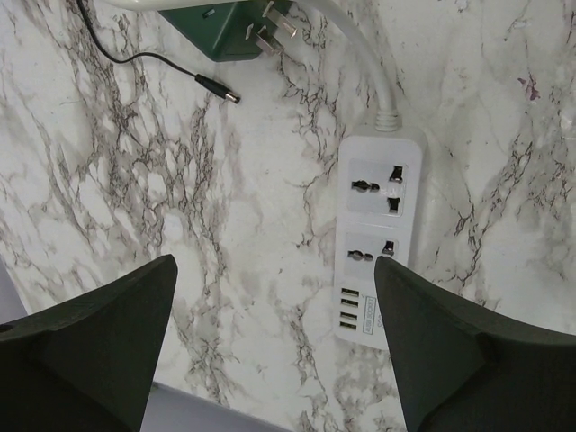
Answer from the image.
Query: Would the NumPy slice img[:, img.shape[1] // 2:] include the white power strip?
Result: yes
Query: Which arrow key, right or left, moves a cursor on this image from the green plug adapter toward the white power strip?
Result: right
